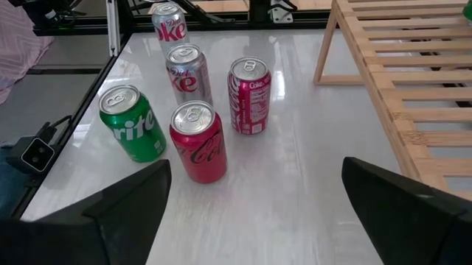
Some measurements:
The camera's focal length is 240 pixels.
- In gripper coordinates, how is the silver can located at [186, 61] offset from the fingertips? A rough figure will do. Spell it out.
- Three inches to the left / one inch up / eleven inches forward.
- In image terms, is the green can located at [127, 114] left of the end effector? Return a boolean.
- True
